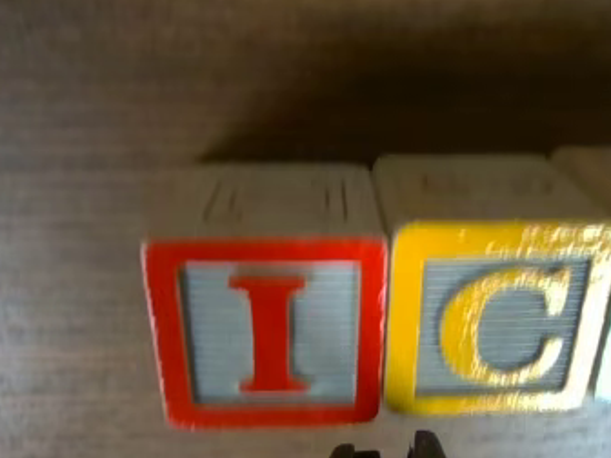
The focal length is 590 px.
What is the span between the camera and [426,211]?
0.075 m

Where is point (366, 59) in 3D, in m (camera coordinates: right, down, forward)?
(0.010, -0.026, 0.093)

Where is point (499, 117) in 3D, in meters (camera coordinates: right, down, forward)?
(0.032, -0.018, 0.096)

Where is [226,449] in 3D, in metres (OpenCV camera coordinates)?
(-0.017, 0.047, 0.125)

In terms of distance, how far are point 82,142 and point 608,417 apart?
0.117m

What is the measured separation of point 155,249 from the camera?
0.243 ft

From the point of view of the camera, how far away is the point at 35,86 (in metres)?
0.097

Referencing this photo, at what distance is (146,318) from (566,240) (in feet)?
0.250

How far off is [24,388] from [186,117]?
0.211 feet

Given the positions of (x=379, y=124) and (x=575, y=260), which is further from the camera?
(x=379, y=124)

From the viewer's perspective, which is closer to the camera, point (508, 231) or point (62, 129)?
point (508, 231)

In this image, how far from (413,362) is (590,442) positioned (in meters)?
0.072

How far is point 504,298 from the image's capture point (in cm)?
7.5

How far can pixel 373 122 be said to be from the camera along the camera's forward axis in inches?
3.83

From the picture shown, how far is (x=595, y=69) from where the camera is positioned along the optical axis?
9.2 centimetres

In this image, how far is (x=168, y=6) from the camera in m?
0.092

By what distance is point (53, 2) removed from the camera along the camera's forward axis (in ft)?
0.302

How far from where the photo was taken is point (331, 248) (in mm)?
73

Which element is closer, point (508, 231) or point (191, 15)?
point (508, 231)
